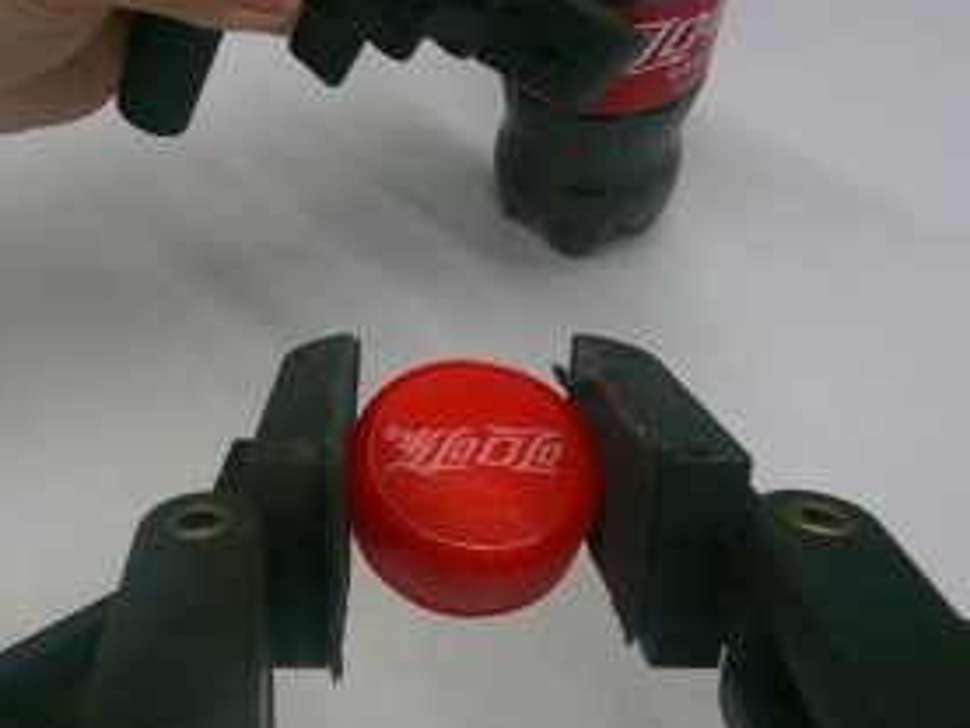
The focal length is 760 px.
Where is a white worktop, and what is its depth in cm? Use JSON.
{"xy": [880, 250], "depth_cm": 25.8}
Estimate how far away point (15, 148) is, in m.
0.327
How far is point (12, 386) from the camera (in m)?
0.256
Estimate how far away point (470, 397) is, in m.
0.091
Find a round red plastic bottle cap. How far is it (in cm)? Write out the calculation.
Position in the image: (470, 488)
Endpoints: (474, 362), (474, 617)
Size in the image = 617 − 362 = 255 px
Actual size ≈ 3.0 cm
Depth = focal length × actual size ÷ size in the image = 760 × 3.0 ÷ 255 = 8.9 cm
